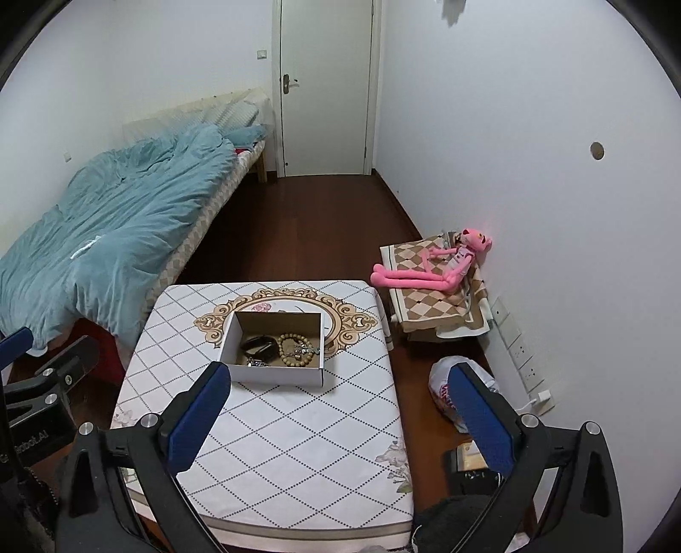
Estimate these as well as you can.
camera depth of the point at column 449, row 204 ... 44.1 inches.
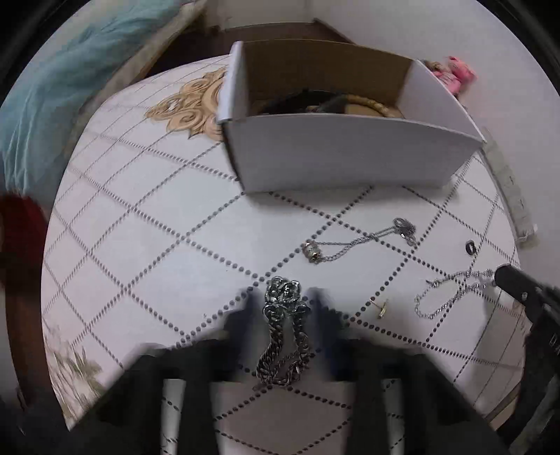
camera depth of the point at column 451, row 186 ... 6.2 inches.
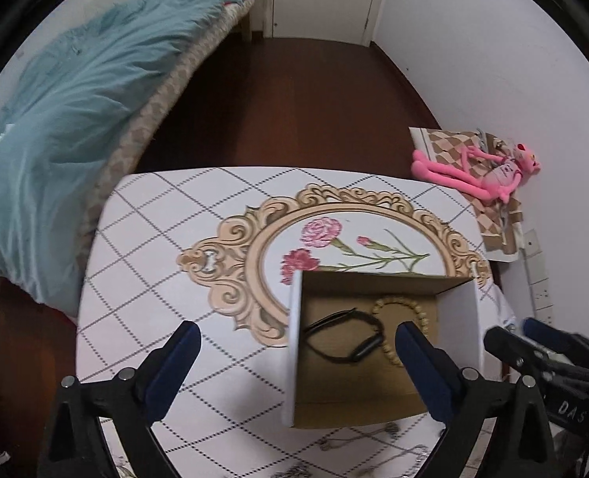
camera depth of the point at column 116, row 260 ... 9.5 inches.
